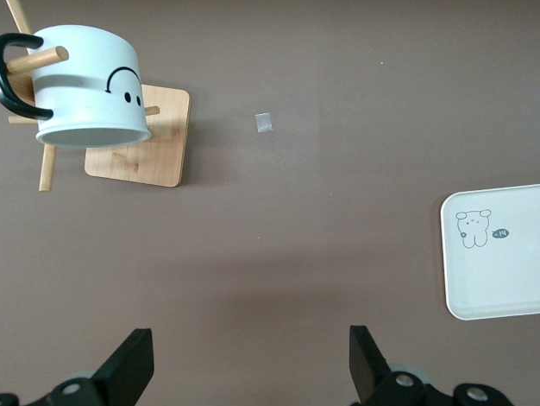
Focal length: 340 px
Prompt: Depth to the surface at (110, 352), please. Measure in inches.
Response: 22.7 inches

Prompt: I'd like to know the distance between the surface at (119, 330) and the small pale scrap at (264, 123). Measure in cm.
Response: 43.4 centimetres

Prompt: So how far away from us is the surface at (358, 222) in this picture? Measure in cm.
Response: 55.8 centimetres

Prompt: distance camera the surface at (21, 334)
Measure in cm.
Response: 58.1 centimetres

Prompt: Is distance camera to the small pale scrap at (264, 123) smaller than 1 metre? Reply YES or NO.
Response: YES

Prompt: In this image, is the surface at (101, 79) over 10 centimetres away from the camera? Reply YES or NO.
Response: YES

